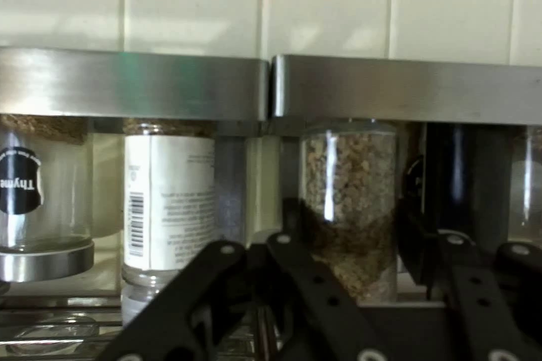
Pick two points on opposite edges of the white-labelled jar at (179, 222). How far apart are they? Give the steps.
Real span ≈ 4.0 cm
Edge pixels: (123, 221), (215, 223)
Span in pixels = √((215 - 123)² + (223 - 221)²) = 92 px
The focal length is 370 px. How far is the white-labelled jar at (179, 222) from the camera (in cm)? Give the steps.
Distance from the camera = focal length × real span / span in pixels = 370 × 4.0 / 92 = 16.1 cm
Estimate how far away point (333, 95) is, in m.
0.148
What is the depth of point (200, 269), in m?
0.107
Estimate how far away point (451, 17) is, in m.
0.238
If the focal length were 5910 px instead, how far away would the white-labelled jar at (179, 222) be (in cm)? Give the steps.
Distance from the camera = focal length × real span / span in pixels = 5910 × 4.0 / 92 = 257.0 cm
